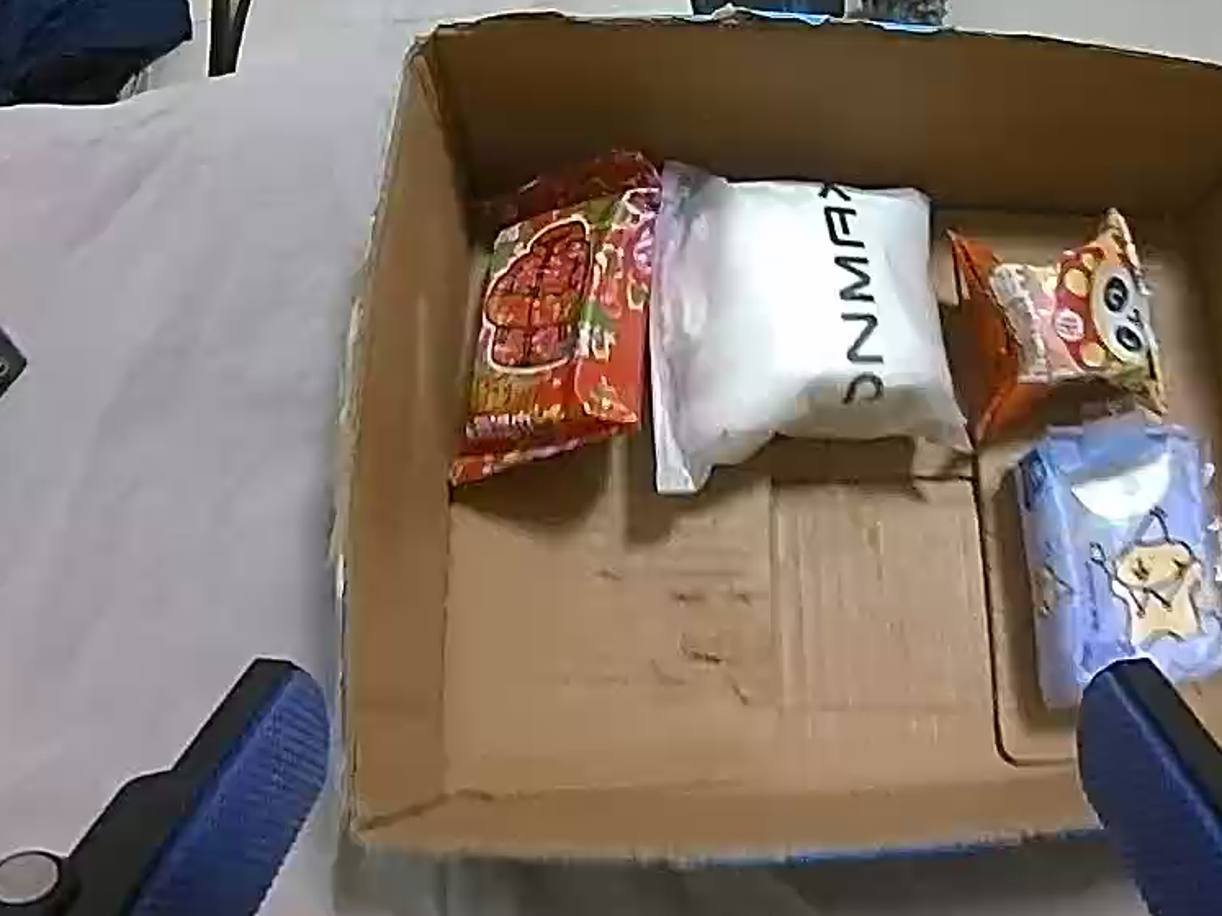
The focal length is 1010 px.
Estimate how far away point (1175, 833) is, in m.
0.085
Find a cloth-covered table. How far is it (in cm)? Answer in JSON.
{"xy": [71, 583], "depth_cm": 33.7}
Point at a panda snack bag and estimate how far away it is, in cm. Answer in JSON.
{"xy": [1060, 321], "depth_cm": 34.2}
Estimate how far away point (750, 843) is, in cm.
22.9
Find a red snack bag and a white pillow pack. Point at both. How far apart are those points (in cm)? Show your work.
Red snack bag: at (553, 321), depth ≈ 33.8 cm
White pillow pack: at (807, 321), depth ≈ 32.8 cm
Offset across the image ≈ 8.4 cm
Depth offset = 33.8 - 32.8 = 1.0 cm
Total distance = √(offset across the image² + depth offset²) = √(8.4² + 1.0²) = 8.5 cm
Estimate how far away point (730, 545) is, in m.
0.359
